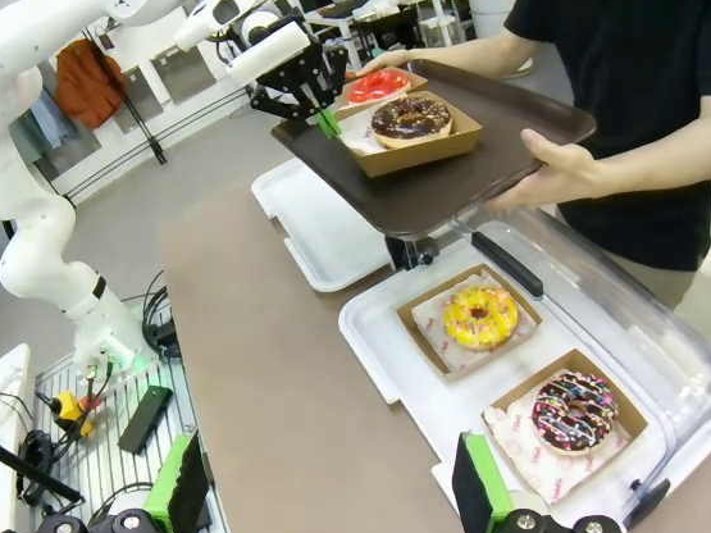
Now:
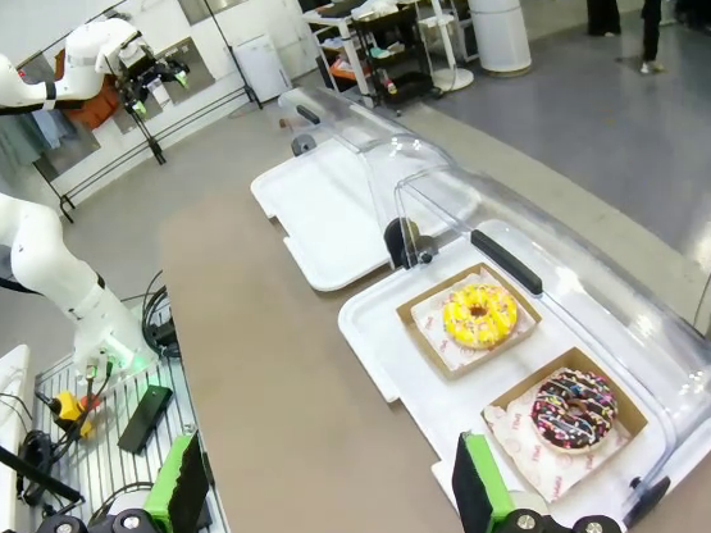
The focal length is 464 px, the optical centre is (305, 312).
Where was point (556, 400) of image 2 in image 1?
[557, 402]
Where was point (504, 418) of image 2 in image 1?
[504, 420]
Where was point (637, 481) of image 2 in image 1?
[637, 483]
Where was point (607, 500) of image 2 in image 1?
[608, 502]
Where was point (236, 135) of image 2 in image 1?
[237, 135]
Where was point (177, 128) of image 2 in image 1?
[178, 128]
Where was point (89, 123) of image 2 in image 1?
[89, 123]
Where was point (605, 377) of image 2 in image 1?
[605, 379]
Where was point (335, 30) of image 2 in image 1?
[336, 30]
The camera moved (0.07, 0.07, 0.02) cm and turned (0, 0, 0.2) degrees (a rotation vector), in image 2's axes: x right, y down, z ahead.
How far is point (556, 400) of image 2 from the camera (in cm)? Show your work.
Same point in image 1: (557, 402)
Lens distortion: too large to triangulate
Estimated depth ≈ 42.8 cm
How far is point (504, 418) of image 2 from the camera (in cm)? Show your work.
Same point in image 1: (504, 420)
Lens distortion: too large to triangulate
Estimated depth ≈ 46.0 cm
